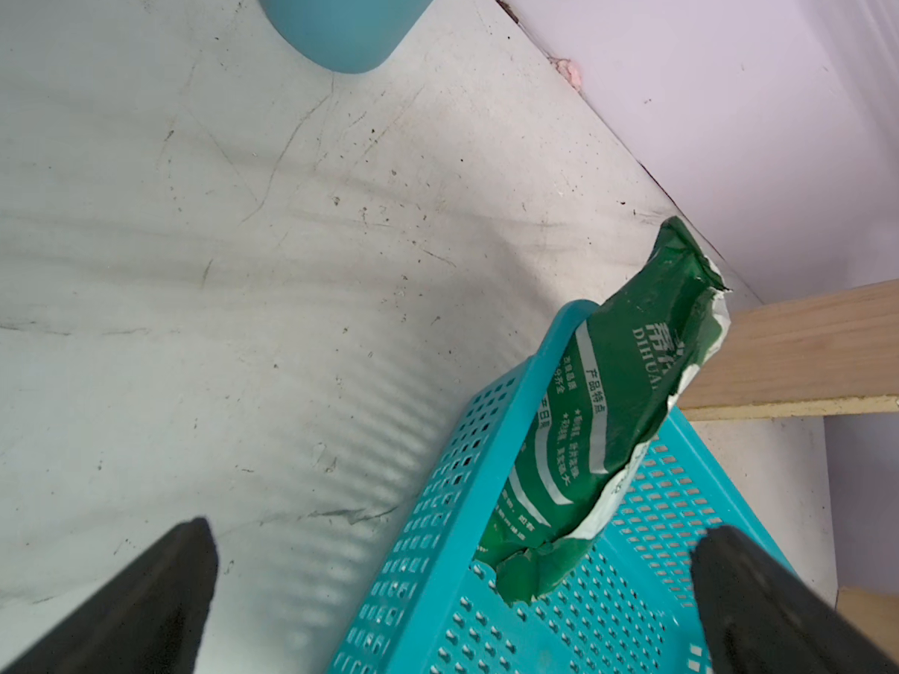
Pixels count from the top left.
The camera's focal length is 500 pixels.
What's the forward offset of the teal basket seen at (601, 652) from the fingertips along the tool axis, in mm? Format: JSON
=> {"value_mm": 145}
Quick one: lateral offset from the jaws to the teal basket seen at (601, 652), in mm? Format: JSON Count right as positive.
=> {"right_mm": 101}
